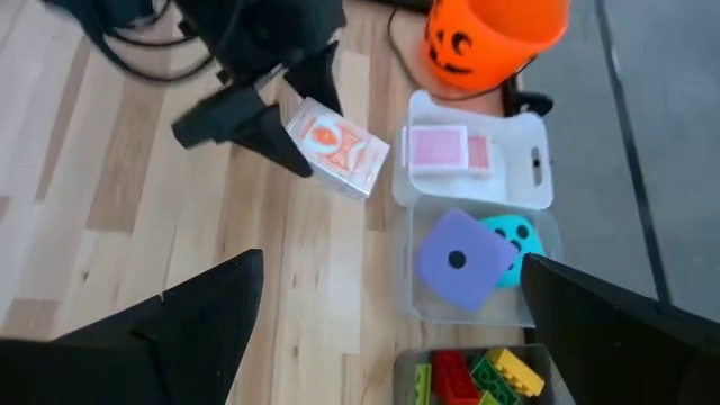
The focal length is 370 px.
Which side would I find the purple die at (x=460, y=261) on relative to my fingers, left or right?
Right
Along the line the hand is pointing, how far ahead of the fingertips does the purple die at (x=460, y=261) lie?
214mm
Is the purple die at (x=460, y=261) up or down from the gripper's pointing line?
Down
